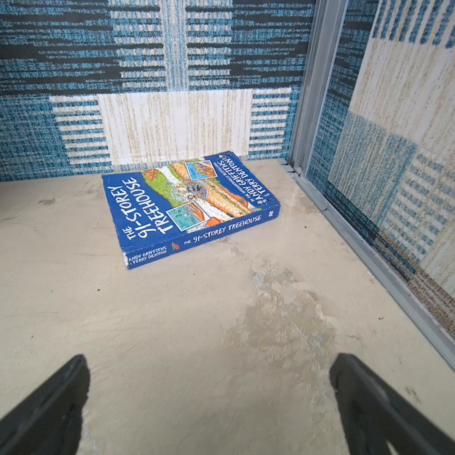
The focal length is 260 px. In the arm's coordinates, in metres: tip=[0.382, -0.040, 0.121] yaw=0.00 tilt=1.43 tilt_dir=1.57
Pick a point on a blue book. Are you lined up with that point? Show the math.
Blue book: pixel (188, 209)
Spot straight below the gripper: below the picture
Offset right in the picture ≈ -0.031 m
Offset up in the picture ≈ 0.213 m
Picture right, in the arm's axes = (cos(yaw), sin(yaw)) = (cos(0.00), sin(0.00)) = (1.000, 0.000)
Picture up, in the arm's axes = (-sin(yaw), cos(yaw)) = (0.000, 1.000)
Move = offset right * picture right + offset up * picture up = -0.031 * (1.000, 0.000) + 0.213 * (0.000, 1.000) = (-0.031, 0.213) m
Target = tip + move = (0.382, -0.040) + (-0.031, 0.213) = (0.351, 0.173) m
Length of the move = sqrt((-0.031)^2 + 0.213^2) = 0.215 m
Lined up (within 0.02 m)? 0.215 >= 0.02, so no
